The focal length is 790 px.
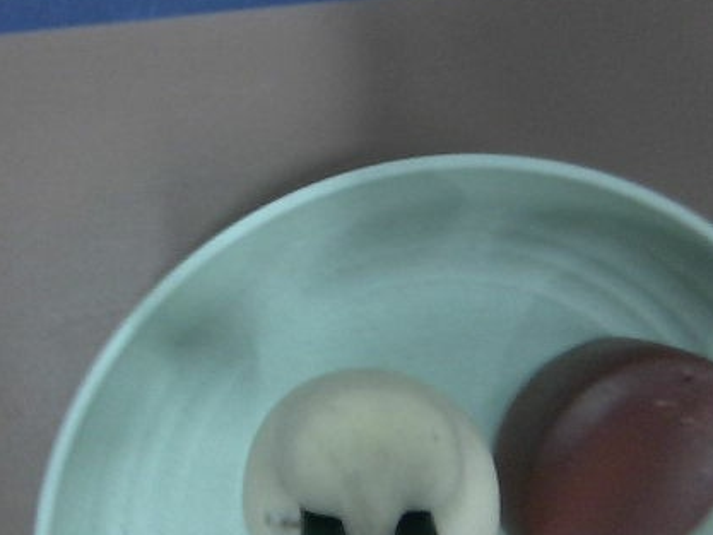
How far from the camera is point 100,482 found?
0.613 ft

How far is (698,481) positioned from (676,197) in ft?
0.241

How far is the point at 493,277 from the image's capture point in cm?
20.3

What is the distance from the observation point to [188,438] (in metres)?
0.197

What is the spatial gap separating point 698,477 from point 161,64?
15.7 centimetres

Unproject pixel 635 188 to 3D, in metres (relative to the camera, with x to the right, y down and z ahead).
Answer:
(0.062, -0.018, 0.181)

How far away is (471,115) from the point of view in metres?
0.203

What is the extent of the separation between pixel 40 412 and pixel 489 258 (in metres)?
0.122

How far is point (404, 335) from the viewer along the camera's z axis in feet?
0.665

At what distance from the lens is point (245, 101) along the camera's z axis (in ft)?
0.648

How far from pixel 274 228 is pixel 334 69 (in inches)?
1.89

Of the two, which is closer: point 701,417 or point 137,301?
point 701,417

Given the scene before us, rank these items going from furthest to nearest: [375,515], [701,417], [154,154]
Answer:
[154,154]
[701,417]
[375,515]

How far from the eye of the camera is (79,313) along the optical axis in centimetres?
19.9

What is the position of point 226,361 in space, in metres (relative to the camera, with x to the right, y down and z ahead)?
(-0.032, 0.023, 0.196)

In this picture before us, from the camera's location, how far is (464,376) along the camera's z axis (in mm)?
205

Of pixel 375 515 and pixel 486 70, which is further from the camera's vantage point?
pixel 486 70

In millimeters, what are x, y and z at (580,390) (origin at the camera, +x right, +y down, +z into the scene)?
(51, 28, 185)

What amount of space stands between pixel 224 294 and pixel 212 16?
0.230 feet

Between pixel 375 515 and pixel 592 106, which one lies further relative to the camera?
pixel 592 106

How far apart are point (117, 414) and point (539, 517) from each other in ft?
0.321

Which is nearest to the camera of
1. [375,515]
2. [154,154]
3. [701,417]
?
[375,515]

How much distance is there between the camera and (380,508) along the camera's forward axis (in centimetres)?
15.6
